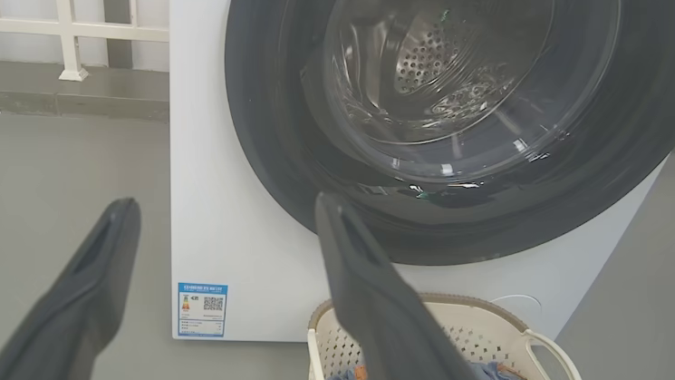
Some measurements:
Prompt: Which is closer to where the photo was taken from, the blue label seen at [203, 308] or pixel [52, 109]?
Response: blue label seen at [203, 308]

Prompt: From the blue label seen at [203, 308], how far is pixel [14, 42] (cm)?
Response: 99.2

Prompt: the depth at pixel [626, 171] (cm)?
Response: 53.5

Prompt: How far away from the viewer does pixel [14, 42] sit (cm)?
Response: 104.4

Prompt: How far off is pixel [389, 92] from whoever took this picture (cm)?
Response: 50.6

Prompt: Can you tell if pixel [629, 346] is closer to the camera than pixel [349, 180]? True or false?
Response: False

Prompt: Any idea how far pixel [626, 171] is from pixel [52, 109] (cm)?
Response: 116.8

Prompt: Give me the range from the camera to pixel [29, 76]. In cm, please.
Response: 105.8

